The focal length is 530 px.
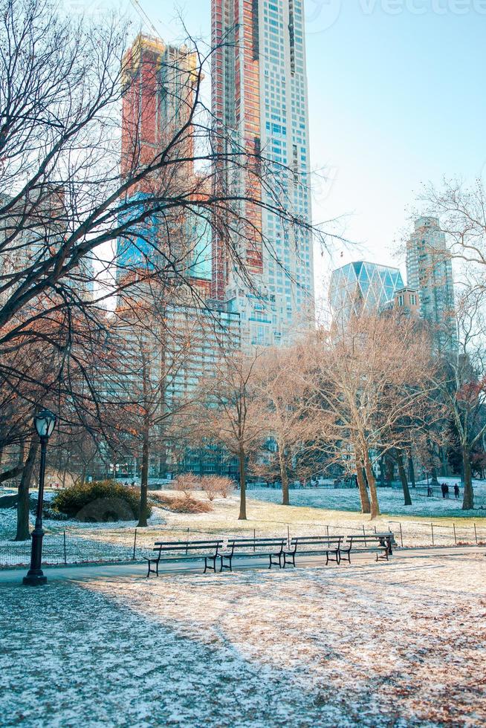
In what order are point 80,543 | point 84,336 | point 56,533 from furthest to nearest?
point 56,533
point 80,543
point 84,336

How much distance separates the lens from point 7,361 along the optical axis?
13.4m

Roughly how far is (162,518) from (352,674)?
25423mm

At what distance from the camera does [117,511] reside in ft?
94.4

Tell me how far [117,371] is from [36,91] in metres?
4.44

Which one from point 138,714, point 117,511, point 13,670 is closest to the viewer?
point 138,714

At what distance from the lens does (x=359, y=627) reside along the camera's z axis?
23.8ft

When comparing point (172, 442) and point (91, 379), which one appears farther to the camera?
point (172, 442)

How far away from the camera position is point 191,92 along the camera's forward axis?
23.1 feet

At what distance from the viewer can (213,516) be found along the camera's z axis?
106 feet

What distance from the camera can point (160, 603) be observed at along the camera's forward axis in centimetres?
898

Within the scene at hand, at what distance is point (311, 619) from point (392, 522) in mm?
20527

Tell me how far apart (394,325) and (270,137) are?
85.1 ft

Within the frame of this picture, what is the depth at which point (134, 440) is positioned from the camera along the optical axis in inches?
938

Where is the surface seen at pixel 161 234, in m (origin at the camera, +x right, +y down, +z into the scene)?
(-1.29, -2.06, 8.38)

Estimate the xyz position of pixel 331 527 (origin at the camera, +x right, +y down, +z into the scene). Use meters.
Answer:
(4.31, 7.95, 25.64)

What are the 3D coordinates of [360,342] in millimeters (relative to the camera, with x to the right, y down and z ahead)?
(6479, -1165, 29078)

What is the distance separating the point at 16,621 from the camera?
25.3ft

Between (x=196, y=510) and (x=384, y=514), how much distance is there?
39.1ft

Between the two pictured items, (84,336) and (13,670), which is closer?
(13,670)

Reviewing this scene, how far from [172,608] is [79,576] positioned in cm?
474

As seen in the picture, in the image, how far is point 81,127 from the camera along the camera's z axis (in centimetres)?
834

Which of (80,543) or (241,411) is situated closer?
(80,543)
